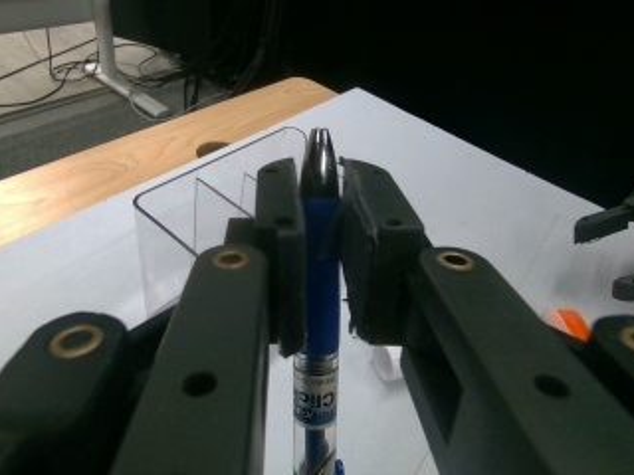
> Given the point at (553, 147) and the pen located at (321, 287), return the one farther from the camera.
That would be the point at (553, 147).
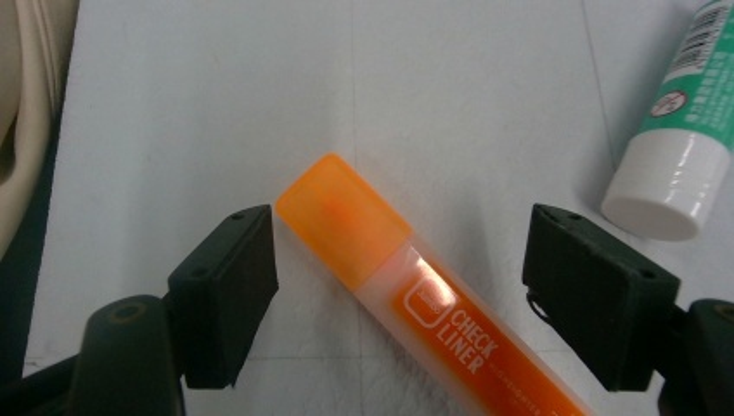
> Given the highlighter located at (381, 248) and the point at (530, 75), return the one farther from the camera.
That would be the point at (530, 75).
